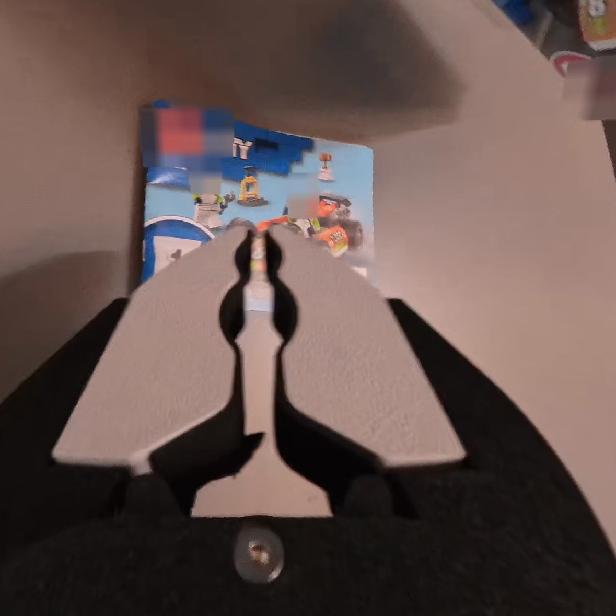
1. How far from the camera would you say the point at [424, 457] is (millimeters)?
About 70 millimeters.
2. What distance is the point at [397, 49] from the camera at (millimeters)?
The camera is 280 millimeters from the point at [397, 49].
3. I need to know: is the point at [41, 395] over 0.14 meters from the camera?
No
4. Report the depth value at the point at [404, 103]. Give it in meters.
0.282 meters, roughly.
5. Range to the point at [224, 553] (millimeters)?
About 53 millimeters from the camera.
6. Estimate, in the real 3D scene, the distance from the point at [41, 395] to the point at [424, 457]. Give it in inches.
Around 2.5 inches, point to point.
